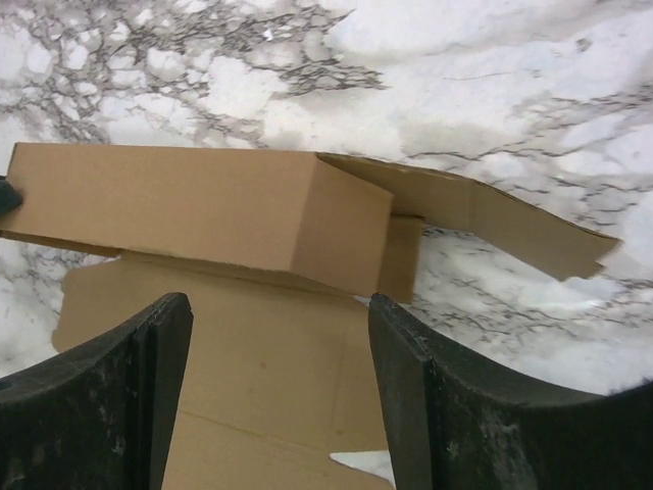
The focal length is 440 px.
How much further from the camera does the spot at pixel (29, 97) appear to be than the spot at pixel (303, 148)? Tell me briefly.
Just about 7.8 cm.
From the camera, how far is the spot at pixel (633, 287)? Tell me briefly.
22.0 cm from the camera.
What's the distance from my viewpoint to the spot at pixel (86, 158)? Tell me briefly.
Roughly 20.7 cm from the viewpoint.
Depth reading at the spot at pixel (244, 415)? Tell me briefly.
I'd estimate 26.6 cm.
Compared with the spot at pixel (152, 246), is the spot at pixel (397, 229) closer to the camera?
No.
